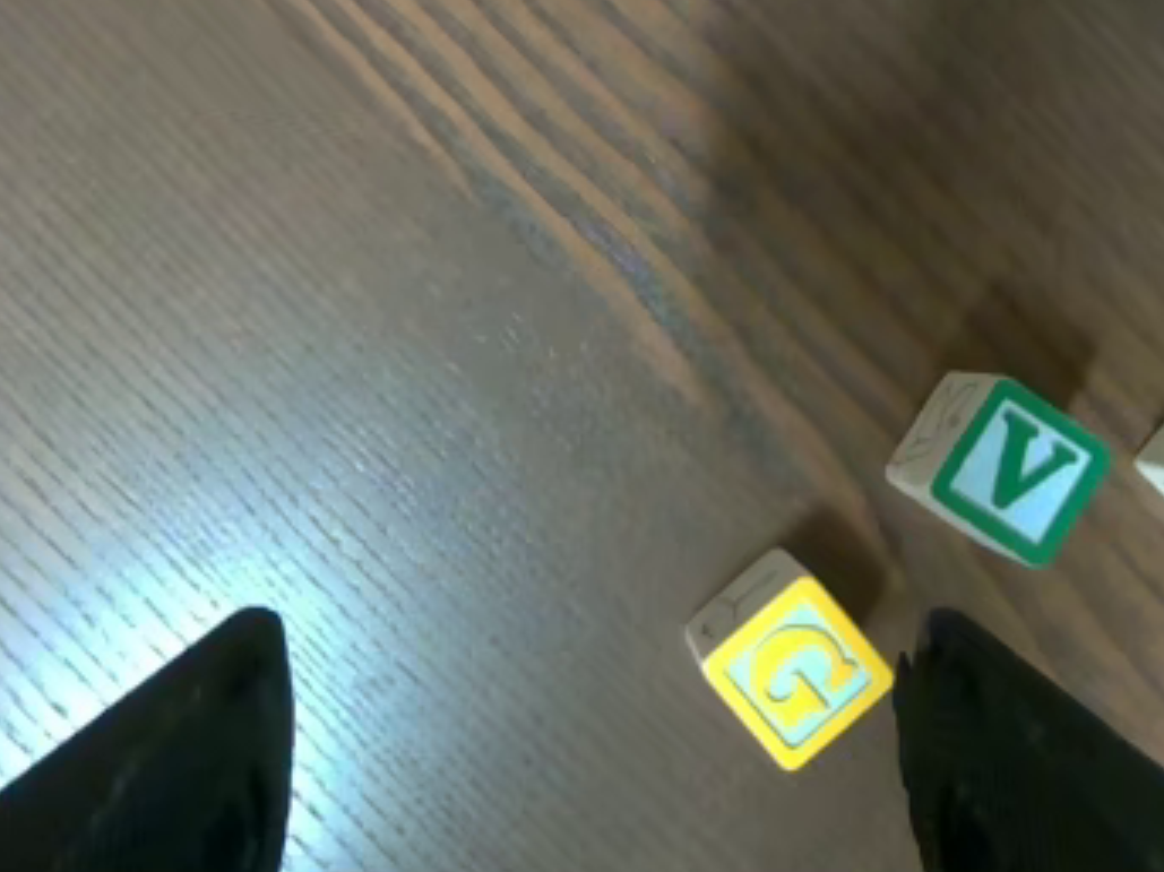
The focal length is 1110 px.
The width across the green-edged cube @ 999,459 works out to 1.5 inches.
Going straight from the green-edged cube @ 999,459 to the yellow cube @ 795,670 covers 2.4 inches.
